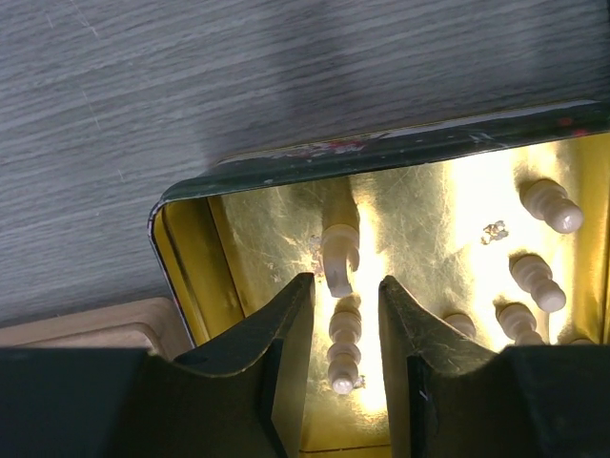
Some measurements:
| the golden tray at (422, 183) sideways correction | 3.3 centimeters right. |
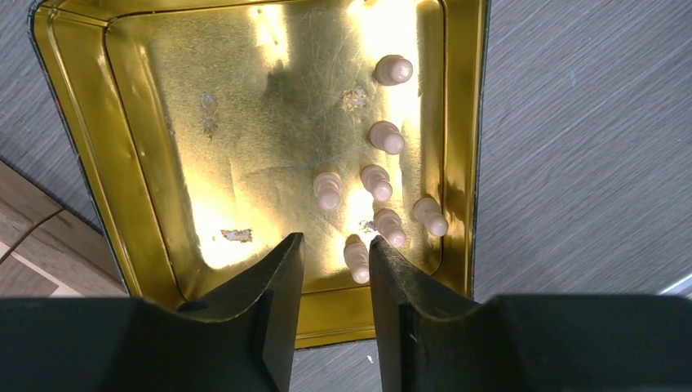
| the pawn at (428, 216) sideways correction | 5.2 centimeters right. |
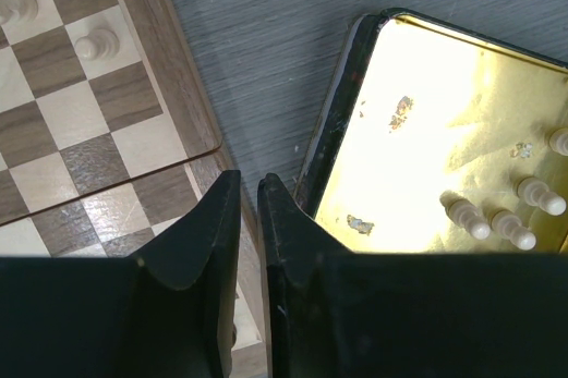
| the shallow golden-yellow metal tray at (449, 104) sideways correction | 11.5 centimeters right. |
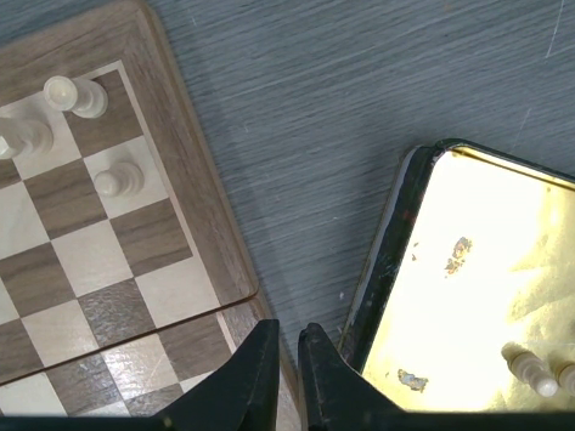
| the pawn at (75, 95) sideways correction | 8.3 centimeters left. |
